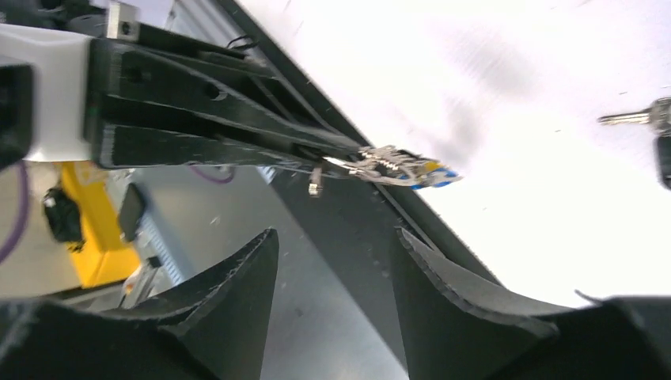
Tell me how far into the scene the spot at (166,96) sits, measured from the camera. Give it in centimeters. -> That's 15.8 cm.
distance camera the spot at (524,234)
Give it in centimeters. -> The spot at (524,234) sits about 32.6 cm away.
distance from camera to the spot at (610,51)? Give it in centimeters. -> Roughly 27.8 cm.
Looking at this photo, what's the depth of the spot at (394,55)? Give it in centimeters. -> I'd estimate 38.9 cm.
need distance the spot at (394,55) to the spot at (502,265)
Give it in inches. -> About 10.1 in apart.
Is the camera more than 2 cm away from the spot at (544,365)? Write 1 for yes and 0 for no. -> 1
